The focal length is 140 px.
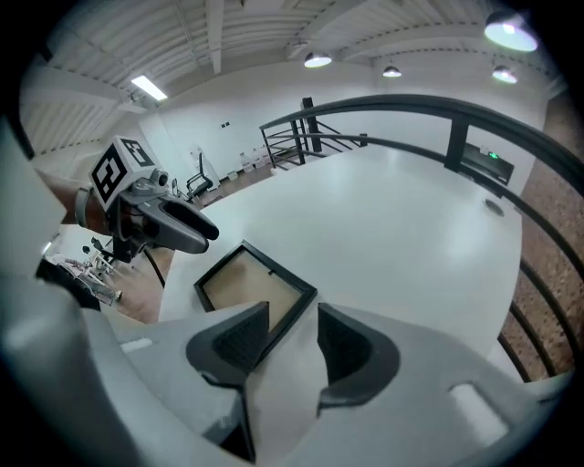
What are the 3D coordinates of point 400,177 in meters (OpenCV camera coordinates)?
(0.266, -0.140, 0.278)

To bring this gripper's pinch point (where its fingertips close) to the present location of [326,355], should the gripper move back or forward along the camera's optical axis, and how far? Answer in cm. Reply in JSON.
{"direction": "back", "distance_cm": 3.2}

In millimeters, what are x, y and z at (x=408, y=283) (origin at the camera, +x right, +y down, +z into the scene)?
(132, 57, 126)

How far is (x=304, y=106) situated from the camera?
2.215m

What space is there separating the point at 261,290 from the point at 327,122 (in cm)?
438.2

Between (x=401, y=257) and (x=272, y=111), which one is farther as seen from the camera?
(x=272, y=111)

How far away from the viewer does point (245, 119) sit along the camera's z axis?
2.730 metres

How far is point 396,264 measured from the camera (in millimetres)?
146

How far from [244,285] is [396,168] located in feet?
1.521

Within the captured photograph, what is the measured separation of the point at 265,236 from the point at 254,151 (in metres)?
3.881

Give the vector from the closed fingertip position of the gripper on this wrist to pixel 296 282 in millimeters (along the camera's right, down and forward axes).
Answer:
(11, 6, 54)

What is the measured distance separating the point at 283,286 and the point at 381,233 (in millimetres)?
159

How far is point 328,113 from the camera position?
2.520 feet

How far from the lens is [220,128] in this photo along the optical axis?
2627 mm

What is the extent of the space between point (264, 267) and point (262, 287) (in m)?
0.031

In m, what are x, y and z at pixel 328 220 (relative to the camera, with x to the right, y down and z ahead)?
(0.060, -0.023, 0.233)

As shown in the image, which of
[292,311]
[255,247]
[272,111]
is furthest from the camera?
[272,111]

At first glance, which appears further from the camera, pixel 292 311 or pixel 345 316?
pixel 292 311

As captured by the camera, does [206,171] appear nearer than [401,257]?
No

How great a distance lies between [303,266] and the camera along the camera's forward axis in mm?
181

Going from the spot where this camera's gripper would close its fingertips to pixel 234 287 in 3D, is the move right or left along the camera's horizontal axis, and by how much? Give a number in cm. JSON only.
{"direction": "left", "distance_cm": 7.7}

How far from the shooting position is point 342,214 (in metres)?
0.233

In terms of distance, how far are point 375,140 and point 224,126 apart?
3611mm

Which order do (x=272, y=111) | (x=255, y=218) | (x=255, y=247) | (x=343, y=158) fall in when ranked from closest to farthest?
1. (x=255, y=247)
2. (x=255, y=218)
3. (x=343, y=158)
4. (x=272, y=111)

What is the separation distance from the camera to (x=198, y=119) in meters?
2.280

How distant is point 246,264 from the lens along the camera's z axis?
8.06 inches

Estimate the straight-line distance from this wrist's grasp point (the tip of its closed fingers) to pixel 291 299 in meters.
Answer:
0.049
